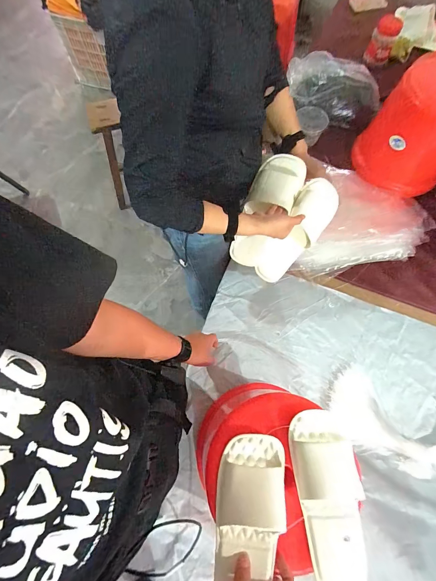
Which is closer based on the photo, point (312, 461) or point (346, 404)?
point (312, 461)

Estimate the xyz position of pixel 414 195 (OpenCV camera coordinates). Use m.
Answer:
(0.654, -0.317, 0.936)

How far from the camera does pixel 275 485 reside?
39.9 cm

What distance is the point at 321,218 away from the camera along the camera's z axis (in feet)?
2.268

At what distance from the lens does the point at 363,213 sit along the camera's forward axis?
0.810 m

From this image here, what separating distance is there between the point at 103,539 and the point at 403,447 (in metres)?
0.666

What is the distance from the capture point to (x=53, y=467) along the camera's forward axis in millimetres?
246

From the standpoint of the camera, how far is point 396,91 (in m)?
0.773

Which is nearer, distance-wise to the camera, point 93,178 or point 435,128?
point 435,128

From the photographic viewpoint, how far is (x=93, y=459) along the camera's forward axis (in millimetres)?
277

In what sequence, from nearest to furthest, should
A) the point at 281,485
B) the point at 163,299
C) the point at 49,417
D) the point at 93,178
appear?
the point at 49,417 < the point at 281,485 < the point at 163,299 < the point at 93,178

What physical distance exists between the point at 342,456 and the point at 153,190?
1.710ft

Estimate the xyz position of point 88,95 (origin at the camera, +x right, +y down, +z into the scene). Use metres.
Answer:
(-0.942, -1.424, 2.050)

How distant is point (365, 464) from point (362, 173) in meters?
0.869

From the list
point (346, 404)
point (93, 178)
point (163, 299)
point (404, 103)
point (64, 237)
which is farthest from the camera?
point (93, 178)

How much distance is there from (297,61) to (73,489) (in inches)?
51.37

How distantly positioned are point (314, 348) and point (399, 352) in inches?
9.30

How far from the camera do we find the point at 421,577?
59.2cm

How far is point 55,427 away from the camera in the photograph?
23.5 centimetres

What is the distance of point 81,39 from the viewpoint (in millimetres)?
1631

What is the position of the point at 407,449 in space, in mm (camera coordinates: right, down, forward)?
(446, 373, 661)

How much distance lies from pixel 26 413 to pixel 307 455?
0.381 meters

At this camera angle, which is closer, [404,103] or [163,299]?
[404,103]
